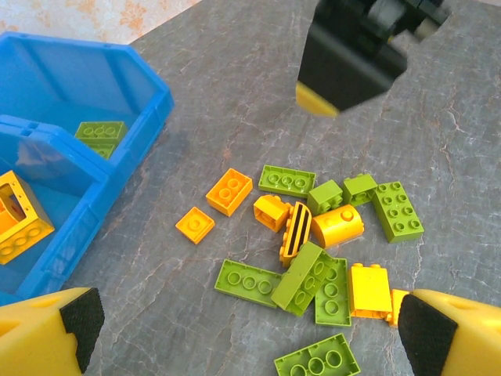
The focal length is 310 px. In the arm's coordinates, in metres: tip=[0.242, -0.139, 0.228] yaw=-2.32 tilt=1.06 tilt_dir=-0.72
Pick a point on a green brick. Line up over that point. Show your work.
Green brick: at (282, 180)
Spot straight below the gripper: (266, 367)
Gap right in the image ≈ 0.027 m
Gap up in the image ≈ 0.196 m
Image right, in the arm's axes = (cos(yaw), sin(yaw)) = (cos(-2.32), sin(-2.32)) = (-0.681, -0.732)
Image up, in the arm's axes = (-sin(yaw), cos(yaw)) = (0.732, -0.681)
Move = gap right · image right + gap up · image up = 0.027 · (-0.681, -0.732) + 0.196 · (0.732, -0.681) = (0.125, -0.153) m
Target = tip + move = (0.242, -0.139) + (0.125, -0.153) = (0.367, -0.292) m
Distance to move = √(0.125² + (-0.153)²) = 0.198 m
Lined up before the move (within 0.02 m)? 0.198 ≥ 0.02, so no
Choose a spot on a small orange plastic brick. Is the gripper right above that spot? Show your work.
Small orange plastic brick: at (196, 225)
Spot straight below the gripper: (266, 367)
Gap right in the image ≈ -0.075 m
Gap up in the image ≈ 0.141 m
Image right, in the arm's axes = (cos(yaw), sin(yaw)) = (cos(-2.32), sin(-2.32)) = (-0.681, -0.732)
Image up, in the arm's axes = (-sin(yaw), cos(yaw)) = (0.732, -0.681)
Move = gap right · image right + gap up · image up = -0.075 · (-0.681, -0.732) + 0.141 · (0.732, -0.681) = (0.154, -0.041) m
Target = tip + move = (0.242, -0.139) + (0.154, -0.041) = (0.396, -0.180) m
Distance to move = √(0.154² + (-0.041)²) = 0.159 m
Lined up (within 0.02 m)? 0.159 ≥ 0.02, so no
